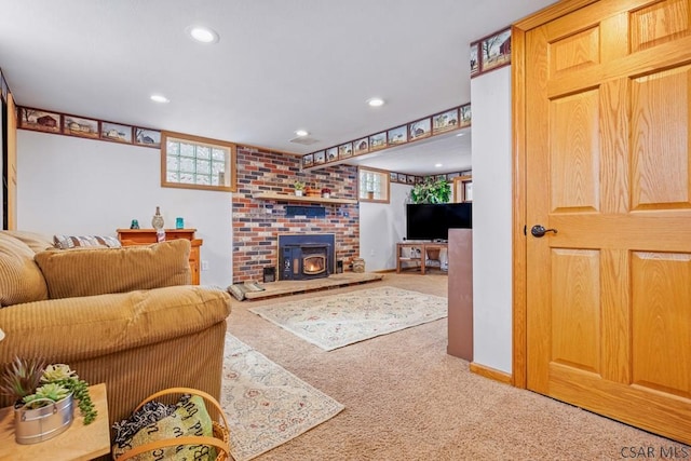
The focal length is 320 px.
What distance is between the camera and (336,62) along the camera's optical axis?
2.46 meters

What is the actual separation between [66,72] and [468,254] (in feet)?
11.3

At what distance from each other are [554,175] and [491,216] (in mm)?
406

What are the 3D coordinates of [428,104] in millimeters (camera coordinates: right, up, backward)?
(841, 1286, -3285)

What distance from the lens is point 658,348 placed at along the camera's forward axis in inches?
57.6

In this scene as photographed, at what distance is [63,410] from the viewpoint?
2.57 ft

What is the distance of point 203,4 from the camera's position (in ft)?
5.94

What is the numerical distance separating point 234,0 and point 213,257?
360 cm

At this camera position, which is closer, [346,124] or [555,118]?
[555,118]

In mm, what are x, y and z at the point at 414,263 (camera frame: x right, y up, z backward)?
(1548, -756, -7285)

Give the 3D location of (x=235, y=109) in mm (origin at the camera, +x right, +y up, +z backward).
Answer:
(-1168, 1289, -3439)

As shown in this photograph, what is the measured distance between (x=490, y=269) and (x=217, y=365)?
164 cm

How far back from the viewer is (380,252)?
6.77 m

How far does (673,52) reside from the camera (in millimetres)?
1426

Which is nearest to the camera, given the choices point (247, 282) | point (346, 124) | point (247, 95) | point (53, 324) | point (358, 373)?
point (53, 324)

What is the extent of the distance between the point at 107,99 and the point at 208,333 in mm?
3122

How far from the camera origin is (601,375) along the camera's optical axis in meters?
1.60

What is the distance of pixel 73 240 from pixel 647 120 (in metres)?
4.13

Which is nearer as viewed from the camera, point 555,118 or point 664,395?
point 664,395

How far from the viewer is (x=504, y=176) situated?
1960 mm

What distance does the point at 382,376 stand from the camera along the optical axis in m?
2.06

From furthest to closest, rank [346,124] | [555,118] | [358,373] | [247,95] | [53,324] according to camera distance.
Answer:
1. [346,124]
2. [247,95]
3. [358,373]
4. [555,118]
5. [53,324]
